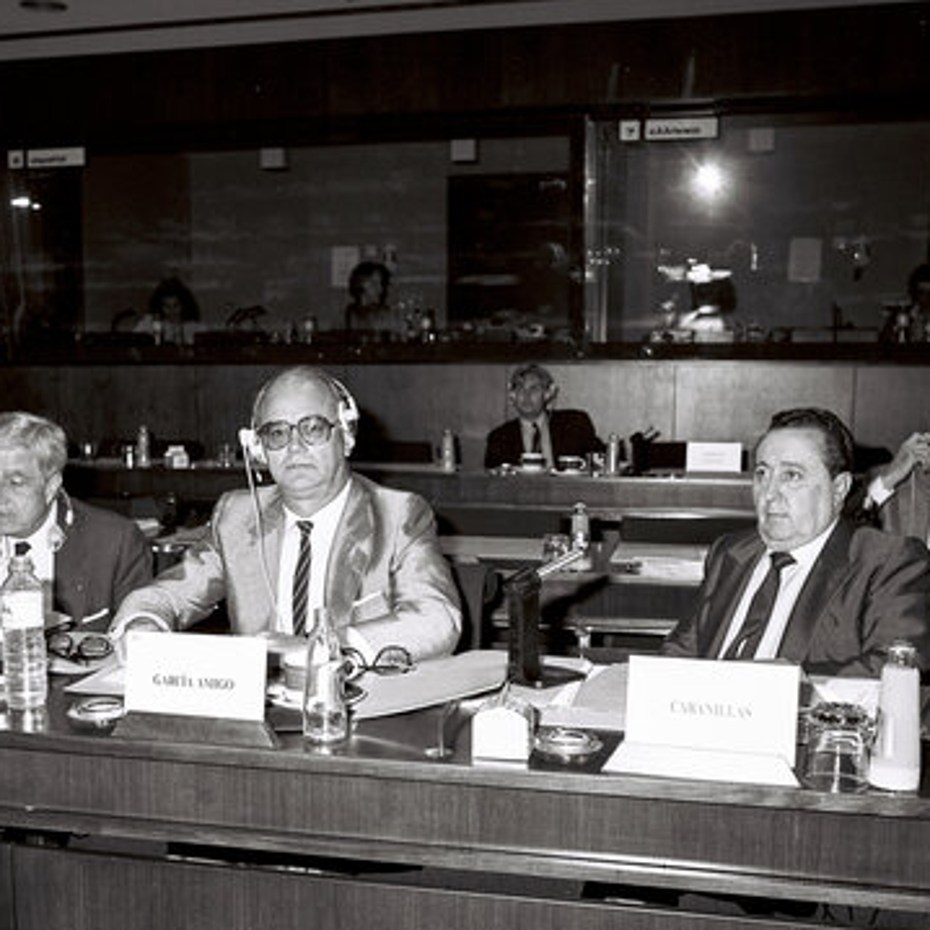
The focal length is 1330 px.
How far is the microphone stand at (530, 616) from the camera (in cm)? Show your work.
Edges: (567, 548), (539, 688)
Real size ≈ 23.9 cm
Apparent size = √((567 - 539)² + (688 - 548)²) = 143 px
Depth = focal length × real size / apparent size = 1330 × 23.9 / 143 = 222.3 cm
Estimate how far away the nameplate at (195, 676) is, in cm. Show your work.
Edges: (123, 673), (266, 680)
Real size ≈ 21.6 cm
Apparent size = √((266 - 123)² + (680 - 673)²) = 143 px
Depth = focal length × real size / apparent size = 1330 × 21.6 / 143 = 200.9 cm
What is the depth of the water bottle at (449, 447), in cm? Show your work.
Edges: (449, 427), (449, 473)
Real size ≈ 21.8 cm
Apparent size = 473 - 427 = 46 px
Depth = focal length × real size / apparent size = 1330 × 21.8 / 46 = 630.3 cm
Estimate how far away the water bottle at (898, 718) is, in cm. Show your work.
Edges: (906, 643), (892, 793)
Real size ≈ 19.8 cm
Apparent size = √((906 - 892)² + (793 - 643)²) = 151 px
Depth = focal length × real size / apparent size = 1330 × 19.8 / 151 = 174.4 cm
